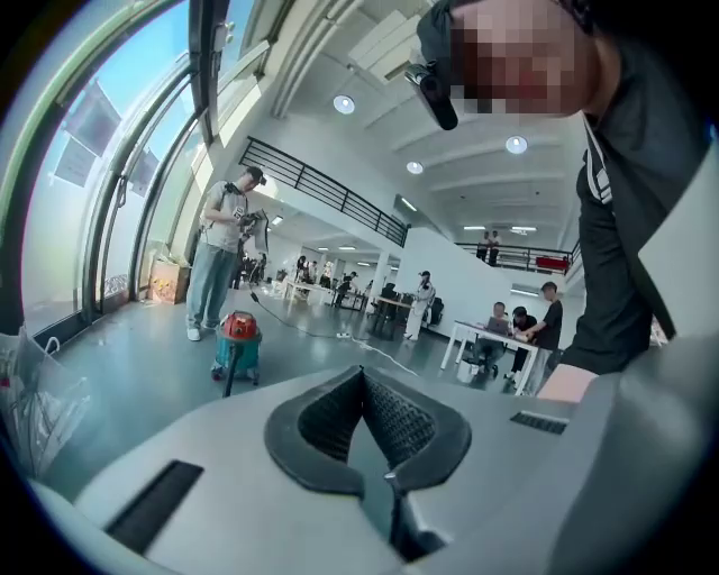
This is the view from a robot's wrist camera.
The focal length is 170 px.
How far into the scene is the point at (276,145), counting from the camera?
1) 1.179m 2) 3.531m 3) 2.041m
2)
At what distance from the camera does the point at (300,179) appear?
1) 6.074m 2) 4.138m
2)
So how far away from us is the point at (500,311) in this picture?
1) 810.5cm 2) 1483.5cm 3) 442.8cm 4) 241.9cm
4)
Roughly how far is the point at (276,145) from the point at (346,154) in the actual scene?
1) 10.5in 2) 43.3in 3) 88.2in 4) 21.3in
3)
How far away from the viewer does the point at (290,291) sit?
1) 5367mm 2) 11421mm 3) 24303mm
1)
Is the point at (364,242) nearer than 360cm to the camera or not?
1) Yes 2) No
2)
